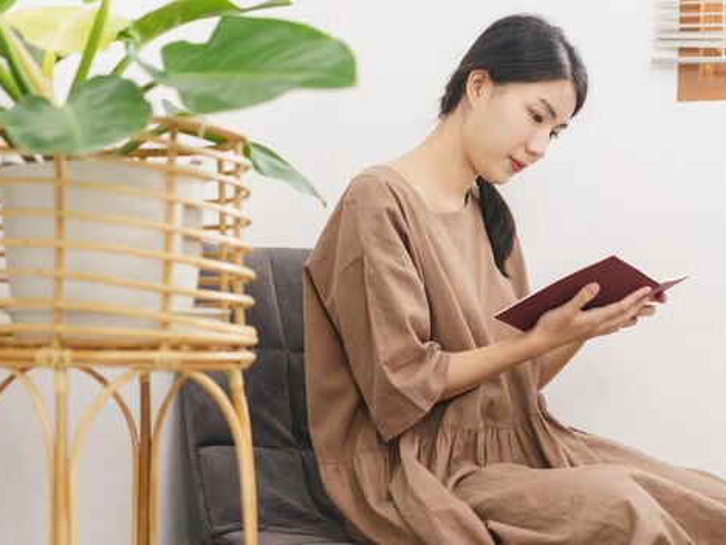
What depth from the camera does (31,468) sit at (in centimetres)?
163

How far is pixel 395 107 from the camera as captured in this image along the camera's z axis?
2.35 metres

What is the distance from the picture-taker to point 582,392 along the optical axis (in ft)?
7.31

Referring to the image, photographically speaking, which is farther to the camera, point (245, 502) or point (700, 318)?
point (700, 318)

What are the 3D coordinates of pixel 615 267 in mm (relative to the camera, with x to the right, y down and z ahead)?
(359, -8, 1572)

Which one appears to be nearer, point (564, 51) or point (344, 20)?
point (564, 51)

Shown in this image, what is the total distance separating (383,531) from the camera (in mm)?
1623

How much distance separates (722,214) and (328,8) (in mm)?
927

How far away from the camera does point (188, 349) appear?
46.0 inches

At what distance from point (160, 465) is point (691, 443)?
1020 millimetres

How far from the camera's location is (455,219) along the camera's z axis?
1.89m

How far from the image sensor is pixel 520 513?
1499 mm

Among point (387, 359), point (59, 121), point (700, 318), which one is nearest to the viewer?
point (59, 121)

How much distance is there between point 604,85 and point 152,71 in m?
1.36

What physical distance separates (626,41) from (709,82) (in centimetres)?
19

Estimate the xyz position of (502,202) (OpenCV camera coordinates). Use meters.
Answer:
(0.25, -0.13, 2.03)

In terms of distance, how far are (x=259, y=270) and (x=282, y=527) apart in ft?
1.54

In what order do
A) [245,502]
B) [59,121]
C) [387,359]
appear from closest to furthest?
[59,121] → [245,502] → [387,359]

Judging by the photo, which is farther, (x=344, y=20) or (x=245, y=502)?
(x=344, y=20)

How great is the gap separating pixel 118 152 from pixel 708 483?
105cm

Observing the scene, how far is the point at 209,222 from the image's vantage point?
1.96 m

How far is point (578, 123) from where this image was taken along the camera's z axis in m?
2.25

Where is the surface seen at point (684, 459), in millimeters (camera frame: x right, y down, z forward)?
(632, 366, 2165)
